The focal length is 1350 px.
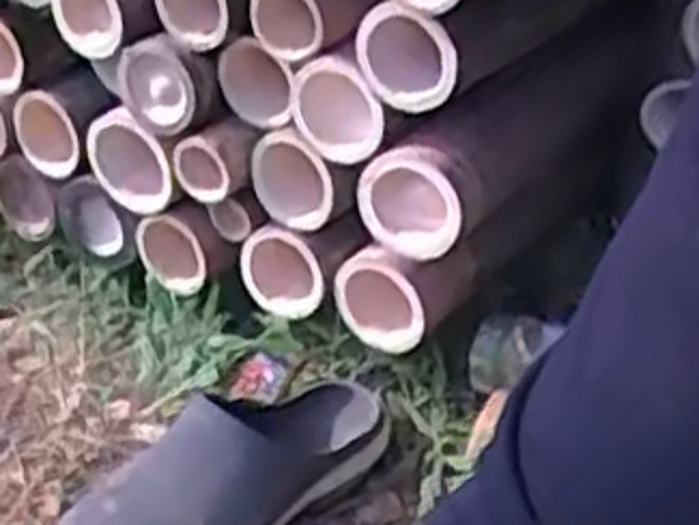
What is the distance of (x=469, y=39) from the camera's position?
942 millimetres

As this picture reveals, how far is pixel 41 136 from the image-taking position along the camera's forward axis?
3.989ft

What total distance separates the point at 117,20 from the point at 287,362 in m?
0.32

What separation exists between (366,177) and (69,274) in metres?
0.38

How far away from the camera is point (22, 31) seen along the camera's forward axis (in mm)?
1196

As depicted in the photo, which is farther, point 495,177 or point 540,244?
point 540,244

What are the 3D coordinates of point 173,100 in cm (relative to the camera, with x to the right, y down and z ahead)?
(-14.3, -13.2, 109.2)

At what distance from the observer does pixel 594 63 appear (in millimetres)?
1150

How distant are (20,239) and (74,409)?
26.9cm

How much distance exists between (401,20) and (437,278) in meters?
0.22

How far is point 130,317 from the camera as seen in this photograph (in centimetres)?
120.8

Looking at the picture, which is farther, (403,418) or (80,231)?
(80,231)

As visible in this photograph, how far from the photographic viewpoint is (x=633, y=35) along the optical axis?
1.18 metres

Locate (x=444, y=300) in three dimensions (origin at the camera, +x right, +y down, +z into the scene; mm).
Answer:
(74, 30, 1071)

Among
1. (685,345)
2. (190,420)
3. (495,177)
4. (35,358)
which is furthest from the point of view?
(35,358)

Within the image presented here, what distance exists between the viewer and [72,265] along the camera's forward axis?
125.7 centimetres

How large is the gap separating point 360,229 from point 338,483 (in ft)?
0.67

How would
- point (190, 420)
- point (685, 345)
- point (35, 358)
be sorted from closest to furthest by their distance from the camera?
point (685, 345)
point (190, 420)
point (35, 358)

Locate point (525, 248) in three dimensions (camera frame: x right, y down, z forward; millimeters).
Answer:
(149, -12, 1171)

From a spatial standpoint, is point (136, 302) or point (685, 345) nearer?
point (685, 345)

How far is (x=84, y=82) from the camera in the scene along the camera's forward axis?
1158mm

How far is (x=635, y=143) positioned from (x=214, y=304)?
40.1 centimetres

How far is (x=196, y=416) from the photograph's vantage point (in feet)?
3.10
